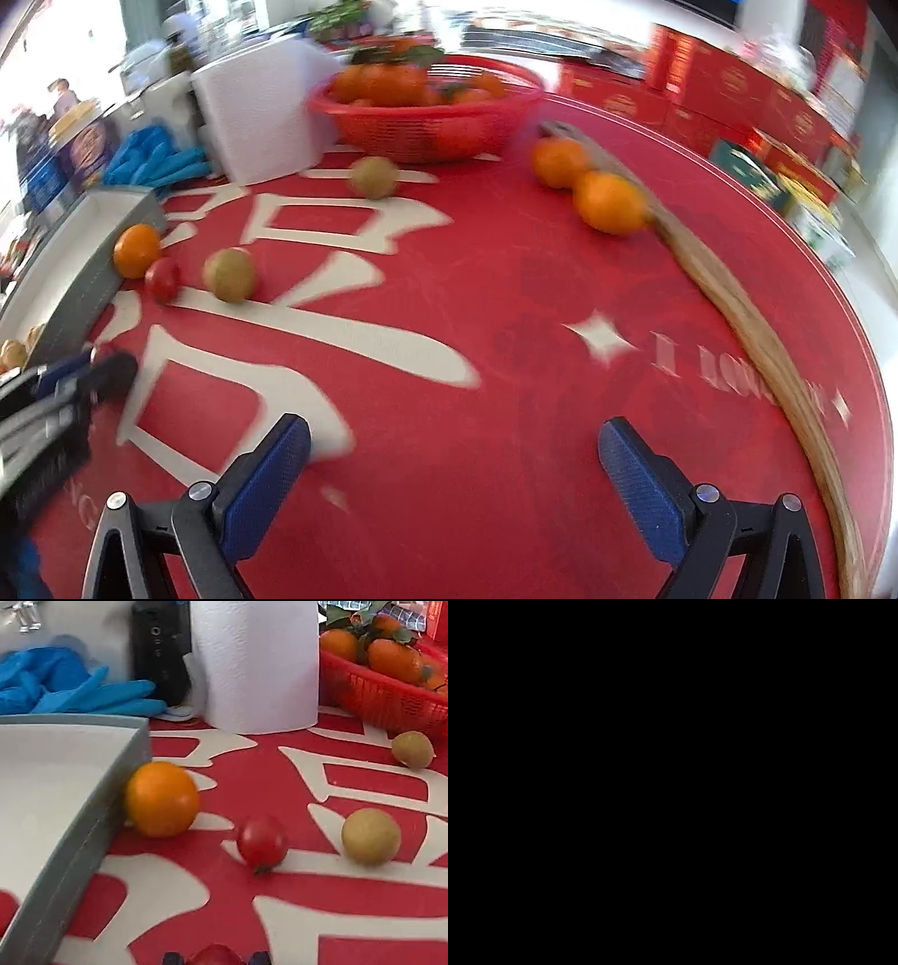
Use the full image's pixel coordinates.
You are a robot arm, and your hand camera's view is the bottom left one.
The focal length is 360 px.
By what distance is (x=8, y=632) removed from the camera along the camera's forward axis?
23.2cm

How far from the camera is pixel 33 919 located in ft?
0.330

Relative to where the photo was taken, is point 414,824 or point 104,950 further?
point 414,824

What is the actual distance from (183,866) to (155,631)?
6.56 inches

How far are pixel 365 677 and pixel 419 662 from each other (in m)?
0.057

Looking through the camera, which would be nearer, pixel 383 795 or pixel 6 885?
pixel 6 885

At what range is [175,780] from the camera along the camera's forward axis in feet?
0.510

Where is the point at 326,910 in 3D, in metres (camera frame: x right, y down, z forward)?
(0.043, 0.051, 0.137)

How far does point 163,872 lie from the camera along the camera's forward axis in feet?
0.499

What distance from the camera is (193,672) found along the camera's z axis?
22.4cm

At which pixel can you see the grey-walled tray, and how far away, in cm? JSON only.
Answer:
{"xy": [81, 849], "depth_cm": 13.1}

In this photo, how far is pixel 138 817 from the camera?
5.96 inches

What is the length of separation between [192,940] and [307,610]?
0.193m

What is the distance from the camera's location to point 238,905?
0.140 metres

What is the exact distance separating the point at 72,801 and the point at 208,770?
0.256 feet

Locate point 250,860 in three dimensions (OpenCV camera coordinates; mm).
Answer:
(11, 32, 145)

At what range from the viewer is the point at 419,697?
0.665ft

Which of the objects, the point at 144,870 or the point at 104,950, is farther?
the point at 144,870
